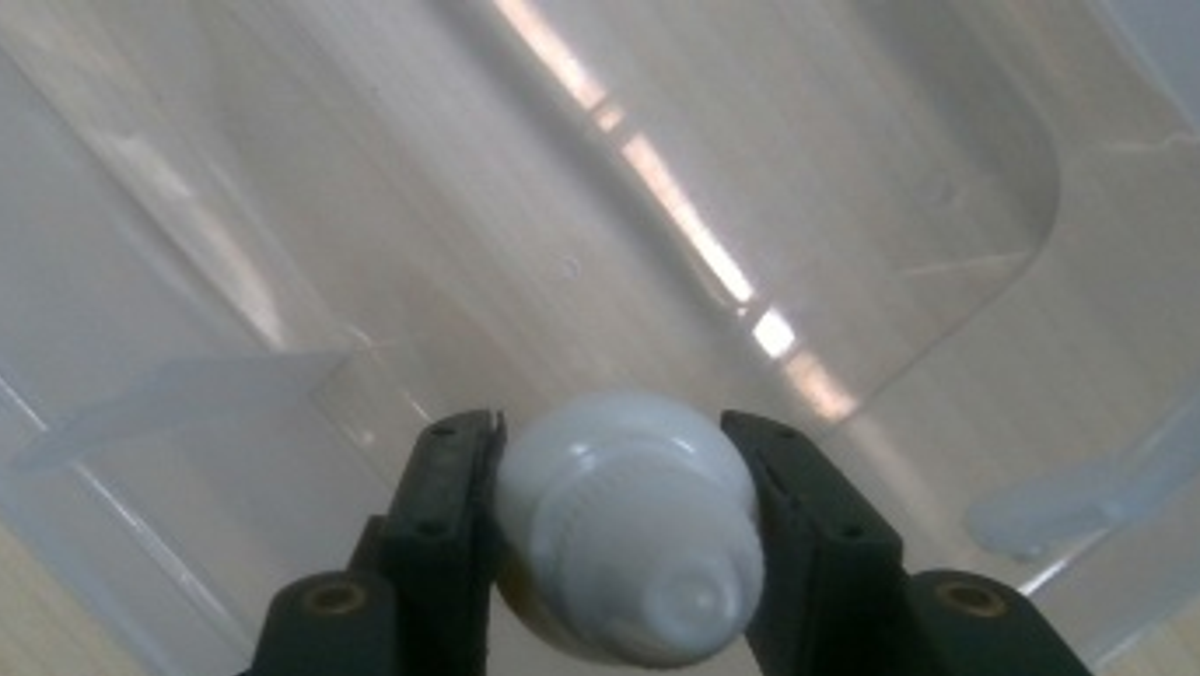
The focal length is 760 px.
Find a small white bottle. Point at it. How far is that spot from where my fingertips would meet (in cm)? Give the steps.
Where the fingertips would meet: at (594, 464), depth ≈ 11.2 cm
Small white bottle: at (624, 499), depth ≈ 7.4 cm
Forward = object depth - fingertip depth = 7.4 - 11.2 = -3.8 cm
Right of the fingertips ≈ 0.0 cm
Down from the fingertips ≈ 0.1 cm
Straight-line distance = sqrt(forward^2 + right^2 + down^2) = sqrt((-3.8)^2 + 0.0^2 + 0.1^2) = 3.8 cm
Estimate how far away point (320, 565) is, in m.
0.196
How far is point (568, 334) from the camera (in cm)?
18.7
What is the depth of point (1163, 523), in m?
0.196
